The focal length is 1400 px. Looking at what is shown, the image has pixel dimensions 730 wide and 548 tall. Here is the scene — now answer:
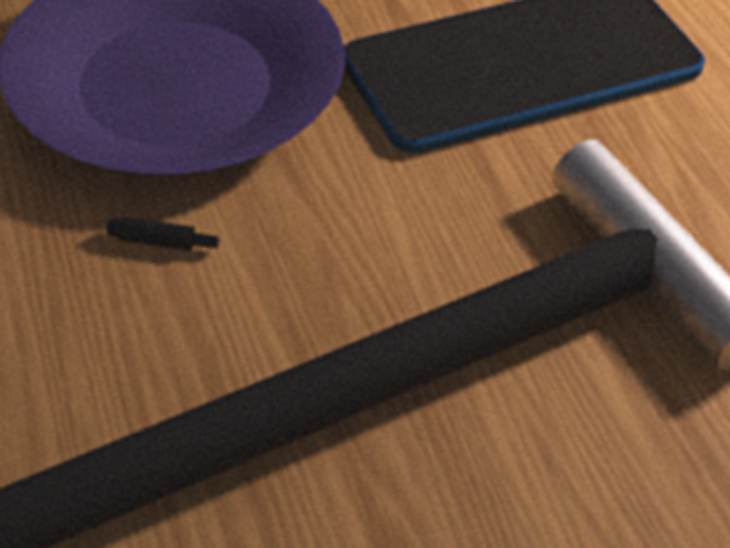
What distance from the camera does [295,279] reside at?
563 millimetres

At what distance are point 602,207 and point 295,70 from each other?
0.518ft

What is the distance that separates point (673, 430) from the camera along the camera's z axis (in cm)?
52.1

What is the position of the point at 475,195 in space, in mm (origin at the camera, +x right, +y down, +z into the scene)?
(47, -34, 599)

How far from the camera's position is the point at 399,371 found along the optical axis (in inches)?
20.00

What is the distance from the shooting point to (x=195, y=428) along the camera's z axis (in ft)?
1.58

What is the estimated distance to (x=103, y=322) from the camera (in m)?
0.54

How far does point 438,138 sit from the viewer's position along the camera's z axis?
0.61m

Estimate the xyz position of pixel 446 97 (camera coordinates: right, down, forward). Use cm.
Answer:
(3.7, -8.0, 62.8)

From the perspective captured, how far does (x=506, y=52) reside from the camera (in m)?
0.65

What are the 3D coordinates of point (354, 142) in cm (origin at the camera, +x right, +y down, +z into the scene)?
(-0.5, -5.8, 61.8)

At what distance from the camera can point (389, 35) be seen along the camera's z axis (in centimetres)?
65.6

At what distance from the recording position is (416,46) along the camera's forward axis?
25.64 inches
